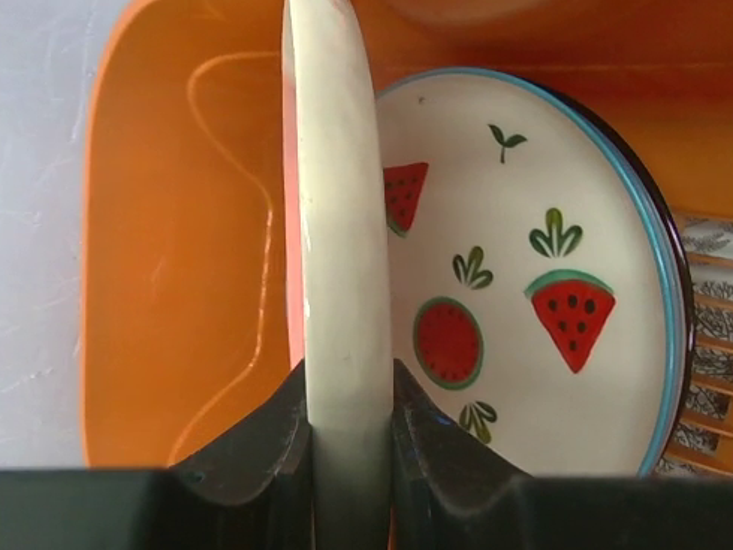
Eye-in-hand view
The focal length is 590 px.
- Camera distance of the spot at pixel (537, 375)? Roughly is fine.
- The range from the camera to the spot at pixel (537, 375) is 193 millimeters.
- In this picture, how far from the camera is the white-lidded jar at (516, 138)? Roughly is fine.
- I can't find the white-lidded jar in this picture.
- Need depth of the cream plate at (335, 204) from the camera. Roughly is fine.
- From where the picture was taken, the cream plate at (335, 204) is about 98 millimeters away.
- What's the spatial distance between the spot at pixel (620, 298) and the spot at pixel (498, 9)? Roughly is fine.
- The Euclidean distance from the spot at pixel (620, 298) to the spot at pixel (498, 9) measures 91 millimeters.
